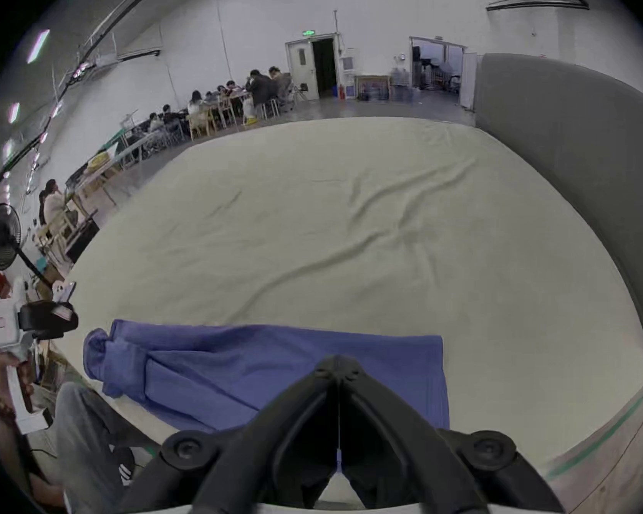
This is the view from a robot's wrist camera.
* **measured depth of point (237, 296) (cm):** 32.6
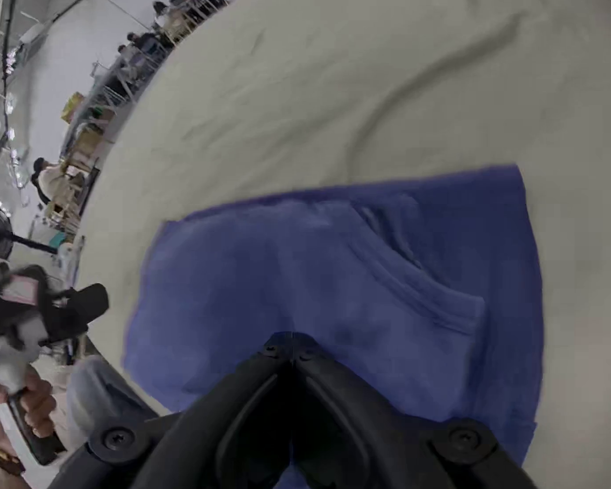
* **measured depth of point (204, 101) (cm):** 34.0
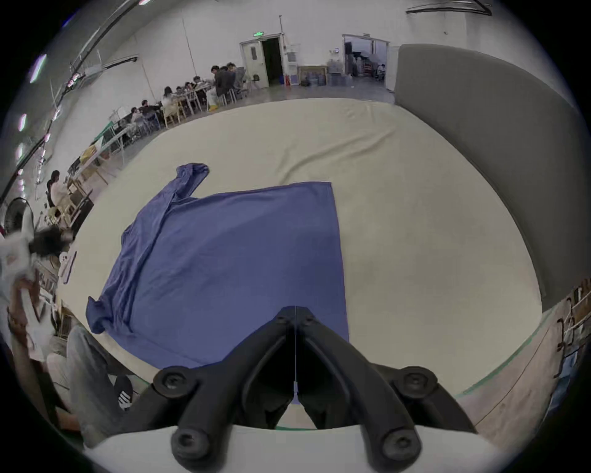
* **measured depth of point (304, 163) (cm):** 43.0
